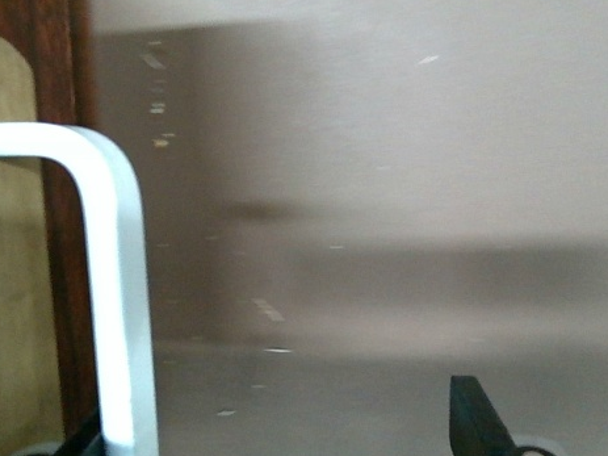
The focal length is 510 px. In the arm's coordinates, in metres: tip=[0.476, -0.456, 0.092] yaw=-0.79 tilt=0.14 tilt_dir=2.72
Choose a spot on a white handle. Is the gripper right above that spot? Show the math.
White handle: pixel (103, 175)
Going straight down, the gripper lands at: (339, 299)
Gap right in the picture ~ -0.030 m
Gap up in the picture ~ 0.076 m
Picture right, in the arm's axes = (cos(yaw), sin(yaw)) = (cos(-0.79), sin(-0.79)) = (0.704, -0.710)
Picture up, in the arm's axes = (-sin(yaw), cos(yaw)) = (0.710, 0.704)
Move = gap right * picture right + gap up * picture up = -0.030 * (0.704, -0.710) + 0.076 * (0.710, 0.704) = (0.033, 0.075) m
Goal = tip + move = (0.476, -0.456) + (0.033, 0.075) = (0.509, -0.381) m
Length of the move = sqrt(0.033**2 + 0.075**2) = 0.082 m
Lined up (within 0.02 m)? 0.082 >= 0.02, so no
